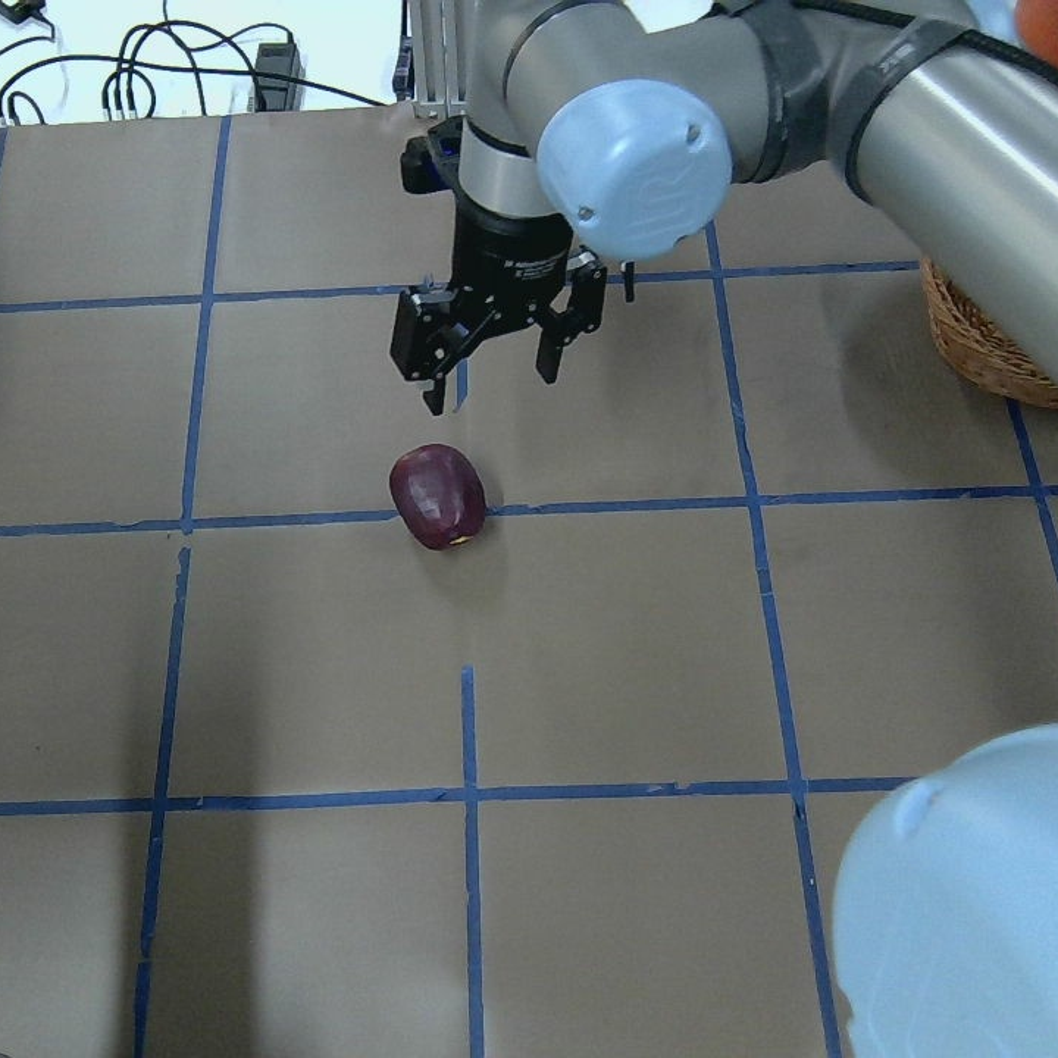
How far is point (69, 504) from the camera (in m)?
0.907
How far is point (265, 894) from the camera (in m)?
0.765
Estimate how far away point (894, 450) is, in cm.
88.3
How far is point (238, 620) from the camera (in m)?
0.860
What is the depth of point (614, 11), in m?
0.483
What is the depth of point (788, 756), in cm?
78.5
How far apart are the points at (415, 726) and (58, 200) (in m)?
0.663
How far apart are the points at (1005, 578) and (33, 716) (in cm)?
79.6
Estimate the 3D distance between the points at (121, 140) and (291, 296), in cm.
28.9
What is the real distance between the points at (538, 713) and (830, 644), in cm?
24.3
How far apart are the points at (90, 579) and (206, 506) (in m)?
0.115
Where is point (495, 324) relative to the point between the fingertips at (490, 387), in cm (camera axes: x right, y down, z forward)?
0.0, -3.1, -7.9
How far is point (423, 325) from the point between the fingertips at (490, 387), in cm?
10.9
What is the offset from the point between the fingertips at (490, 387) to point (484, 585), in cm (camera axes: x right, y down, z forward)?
0.0, 15.1, 10.2
